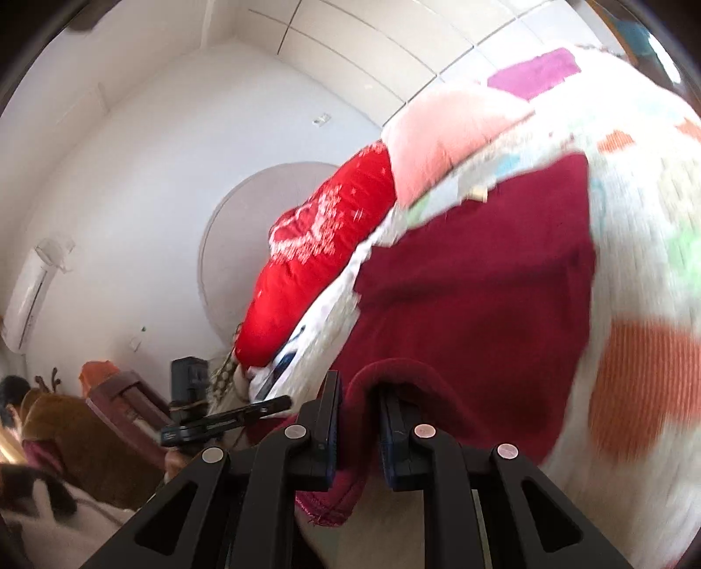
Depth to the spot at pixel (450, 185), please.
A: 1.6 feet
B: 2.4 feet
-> A
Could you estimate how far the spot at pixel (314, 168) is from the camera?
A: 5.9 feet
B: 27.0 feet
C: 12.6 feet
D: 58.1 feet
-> A
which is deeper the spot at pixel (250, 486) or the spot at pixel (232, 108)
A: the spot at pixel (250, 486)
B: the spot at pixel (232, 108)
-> B
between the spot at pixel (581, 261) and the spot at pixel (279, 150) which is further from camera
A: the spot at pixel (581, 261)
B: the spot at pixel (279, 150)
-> B
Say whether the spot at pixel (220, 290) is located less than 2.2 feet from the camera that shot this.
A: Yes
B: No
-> B
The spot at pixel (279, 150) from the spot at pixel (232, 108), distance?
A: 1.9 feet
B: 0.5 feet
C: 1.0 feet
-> A
